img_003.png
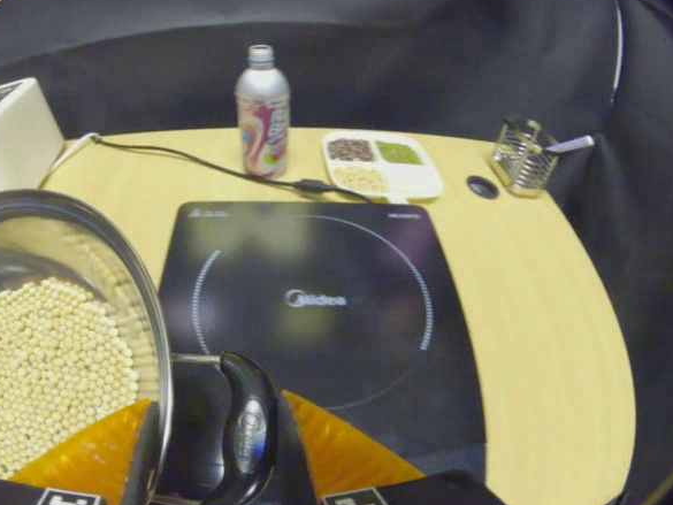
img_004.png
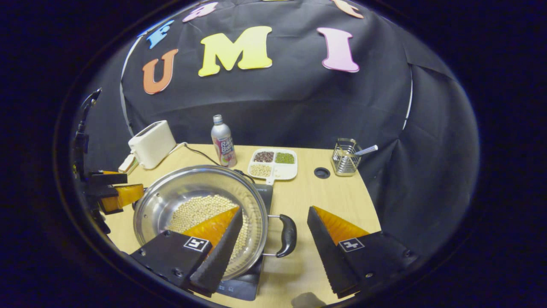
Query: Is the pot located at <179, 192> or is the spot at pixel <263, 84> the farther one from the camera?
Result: The spot at pixel <263, 84> is further.
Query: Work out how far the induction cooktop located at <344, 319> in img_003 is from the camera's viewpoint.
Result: The camera is 308 mm from the induction cooktop located at <344, 319> in img_003.
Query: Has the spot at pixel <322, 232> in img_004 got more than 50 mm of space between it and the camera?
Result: Yes
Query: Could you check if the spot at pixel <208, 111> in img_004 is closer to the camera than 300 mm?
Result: No
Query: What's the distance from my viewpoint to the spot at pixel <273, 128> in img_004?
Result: 640 mm, roughly.
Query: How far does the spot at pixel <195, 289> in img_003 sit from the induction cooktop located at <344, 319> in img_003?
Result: It comes to 134 mm.
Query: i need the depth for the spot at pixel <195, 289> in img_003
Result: That's 313 mm.
